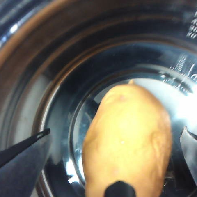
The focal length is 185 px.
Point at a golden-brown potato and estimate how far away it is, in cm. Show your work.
Position in the image: (126, 123)
Edges: (84, 138), (172, 138)
Span in the image = 172 - 84 = 88 px
Actual span ≈ 5.8 cm
Depth = focal length · actual span / span in the image = 185 · 5.8 / 88 = 12.2 cm
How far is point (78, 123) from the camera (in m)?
0.188
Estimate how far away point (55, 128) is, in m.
0.175
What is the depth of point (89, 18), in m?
0.137
